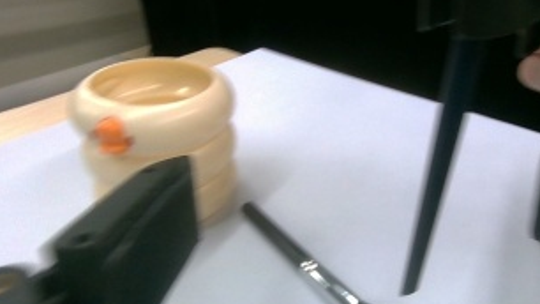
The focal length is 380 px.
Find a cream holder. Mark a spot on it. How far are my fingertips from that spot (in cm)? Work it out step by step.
Where the fingertips would meet: at (361, 172), depth ≈ 11.4 cm
Cream holder: at (135, 124), depth ≈ 21.9 cm
Forward = object depth - fingertip depth = 21.9 - 11.4 = 10.5 cm
Right of the fingertips ≈ -12.1 cm
Down from the fingertips ≈ -2.1 cm
Straight-line distance = sqrt(forward^2 + right^2 + down^2) = sqrt(10.5^2 + (-12.1)^2 + (-2.1)^2) = 16.2 cm
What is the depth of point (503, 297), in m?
0.255
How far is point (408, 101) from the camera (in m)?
0.501
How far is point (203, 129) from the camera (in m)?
0.242
